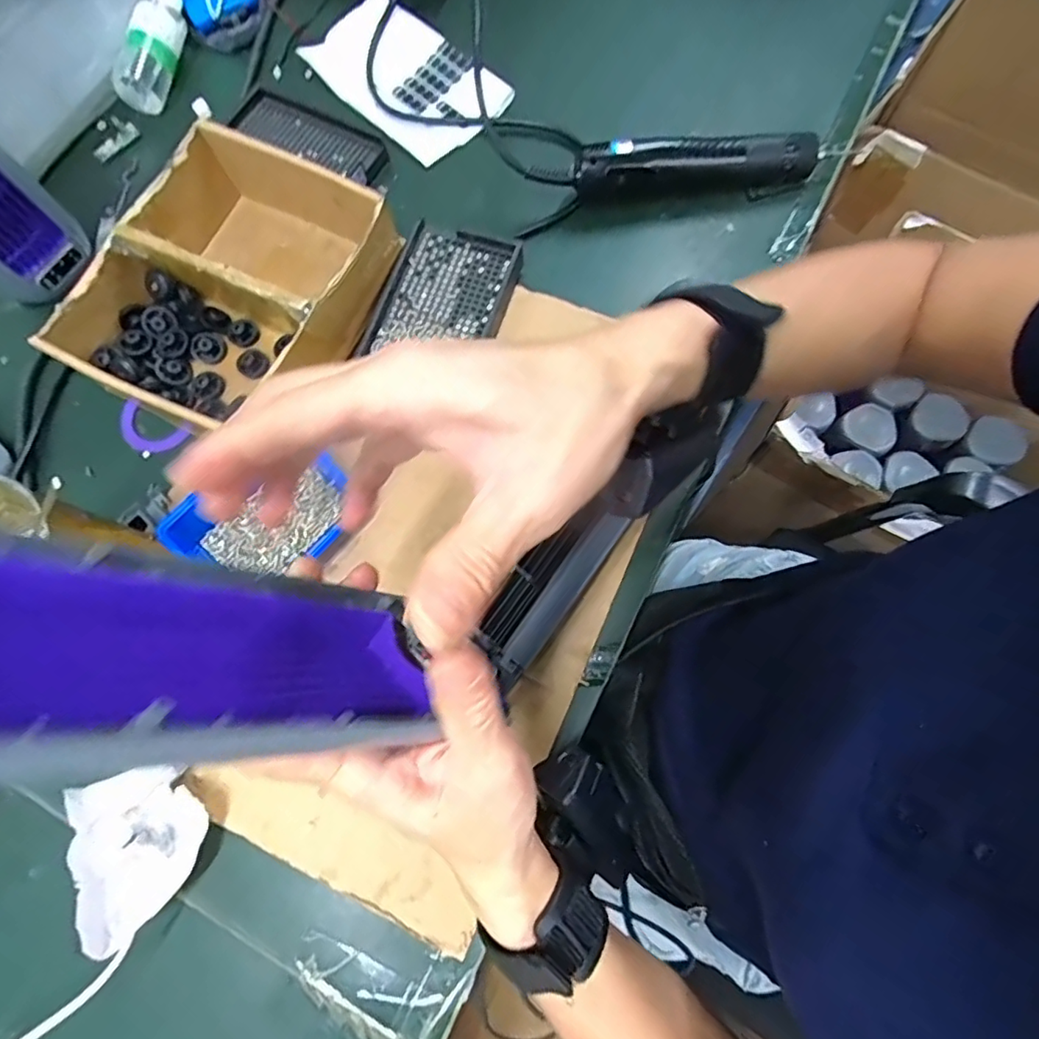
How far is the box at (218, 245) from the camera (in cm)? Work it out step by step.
Opposite edges: (299, 157), (155, 412)
Actual size parallel to the image plane ≈ 21.7 cm
Size in pixels = √((299 - 155)² + (412 - 157)²) = 293 px
Focal length ≈ 570 px
Depth = focal length · actual size / size in pixels = 570 · 21.7 / 293 = 42.2 cm
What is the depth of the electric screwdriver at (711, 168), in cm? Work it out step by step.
Opposite edges: (573, 173), (819, 153)
Actual size parallel to the image plane ≈ 20.7 cm
Size in pixels = √((819 - 573)² + (173 - 153)²) = 247 px
Depth = focal length · actual size / size in pixels = 570 · 20.7 / 247 = 47.8 cm
